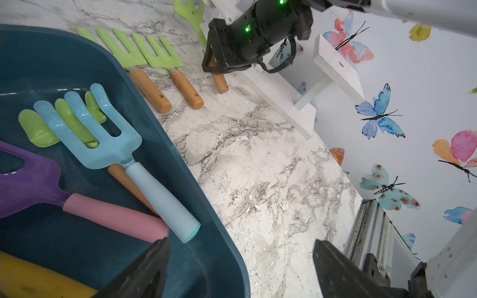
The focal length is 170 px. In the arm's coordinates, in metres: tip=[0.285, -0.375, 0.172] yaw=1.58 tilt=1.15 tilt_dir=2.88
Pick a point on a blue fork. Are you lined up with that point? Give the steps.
Blue fork: pixel (100, 137)
Spot straight below the gripper: (176, 261)
Gap right in the picture ≈ -0.119 m
Gap up in the picture ≈ 0.114 m
Picture right, in the arm's axes = (cos(yaw), sin(yaw)) = (cos(1.58), sin(1.58)) = (-0.009, 1.000)
Picture up, in the arm's axes = (-sin(yaw), cos(yaw)) = (-1.000, -0.009)
Move = gap right × picture right + gap up × picture up = -0.119 × (-0.009, 1.000) + 0.114 × (-1.000, -0.009) = (-0.113, -0.120) m
New position = tip + move = (0.285, -0.375) + (-0.113, -0.120) = (0.172, -0.495) m
Distance to move = √((-0.113)² + (-0.120)²) = 0.165 m
Lined up (within 0.02 m)? 0.165 ≥ 0.02, so no
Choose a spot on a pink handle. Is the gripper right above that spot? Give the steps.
Pink handle: pixel (110, 216)
Spot straight below the gripper: (176, 261)
Gap right in the picture ≈ -0.080 m
Gap up in the picture ≈ 0.034 m
Picture right, in the arm's axes = (cos(yaw), sin(yaw)) = (cos(1.58), sin(1.58)) = (-0.009, 1.000)
Picture up, in the arm's axes = (-sin(yaw), cos(yaw)) = (-1.000, -0.009)
Move = gap right × picture right + gap up × picture up = -0.080 × (-0.009, 1.000) + 0.034 × (-1.000, -0.009) = (-0.033, -0.080) m
New position = tip + move = (0.285, -0.375) + (-0.033, -0.080) = (0.252, -0.455) m
Distance to move = √((-0.033)² + (-0.080)²) = 0.087 m
Lined up (within 0.02 m)? 0.087 ≥ 0.02, so no
